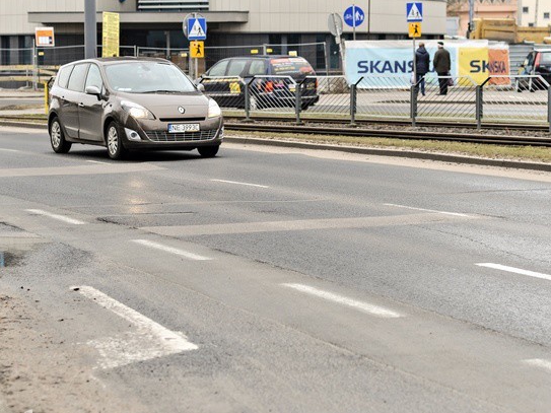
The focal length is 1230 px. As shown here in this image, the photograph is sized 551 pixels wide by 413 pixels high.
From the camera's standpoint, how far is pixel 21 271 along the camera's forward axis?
9600mm

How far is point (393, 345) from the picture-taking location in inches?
274

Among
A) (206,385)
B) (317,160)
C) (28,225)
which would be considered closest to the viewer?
(206,385)

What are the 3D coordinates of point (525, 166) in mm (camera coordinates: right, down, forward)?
(3772, -598, 18747)

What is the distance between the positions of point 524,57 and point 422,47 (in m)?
22.7

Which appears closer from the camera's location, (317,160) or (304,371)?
(304,371)

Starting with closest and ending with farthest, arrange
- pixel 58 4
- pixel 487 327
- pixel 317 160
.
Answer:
1. pixel 487 327
2. pixel 317 160
3. pixel 58 4

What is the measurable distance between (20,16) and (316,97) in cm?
3732

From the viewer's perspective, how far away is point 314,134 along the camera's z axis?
2640 cm

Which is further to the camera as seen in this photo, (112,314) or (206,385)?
(112,314)

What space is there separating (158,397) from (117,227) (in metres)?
6.33

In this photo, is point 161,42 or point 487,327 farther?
point 161,42

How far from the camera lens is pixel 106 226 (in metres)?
12.2

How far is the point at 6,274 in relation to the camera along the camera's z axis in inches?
373

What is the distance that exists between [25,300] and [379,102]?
69.1 ft

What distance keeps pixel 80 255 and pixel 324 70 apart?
169 feet

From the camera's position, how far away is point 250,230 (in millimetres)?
11827

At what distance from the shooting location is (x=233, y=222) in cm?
1247

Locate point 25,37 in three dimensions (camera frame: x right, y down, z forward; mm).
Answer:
(-13042, -8856, 64086)

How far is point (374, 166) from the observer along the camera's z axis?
19.3 meters

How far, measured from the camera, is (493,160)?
19330mm

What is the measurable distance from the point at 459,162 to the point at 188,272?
11.2 meters

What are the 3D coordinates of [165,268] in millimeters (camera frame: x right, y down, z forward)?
(-858, 484, 9630)
